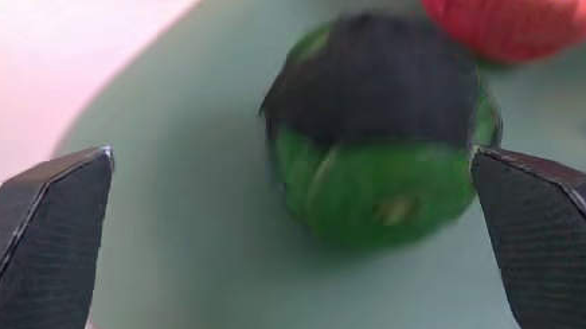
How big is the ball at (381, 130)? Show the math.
Actual span ~ 6.0 cm
Edges: (339, 17), (422, 237)
Span in the image = sqrt((422 - 339)**2 + (237 - 17)**2) = 235 px
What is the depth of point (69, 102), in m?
0.173
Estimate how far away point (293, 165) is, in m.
0.131
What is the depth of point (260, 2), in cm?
22.0
